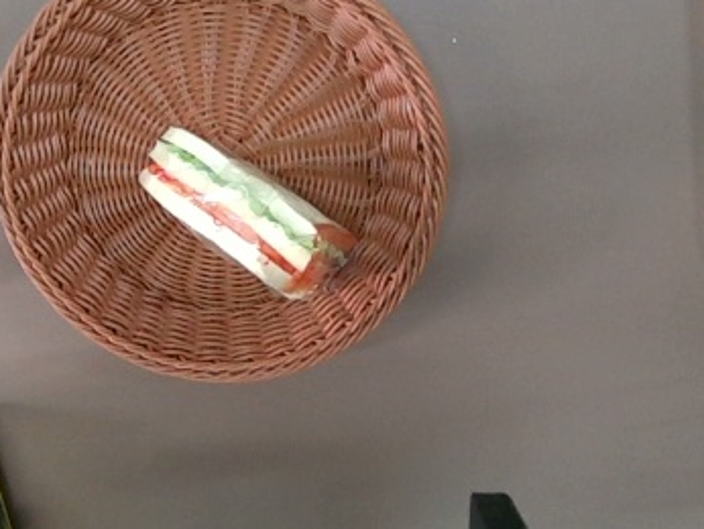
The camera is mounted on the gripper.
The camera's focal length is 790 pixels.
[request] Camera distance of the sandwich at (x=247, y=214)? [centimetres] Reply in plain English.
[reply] Looks like 46.8cm.
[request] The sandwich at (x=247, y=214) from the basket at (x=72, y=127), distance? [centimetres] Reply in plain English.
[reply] My estimate is 15.8cm.
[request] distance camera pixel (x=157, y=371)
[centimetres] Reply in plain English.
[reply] Depth: 54.5cm.
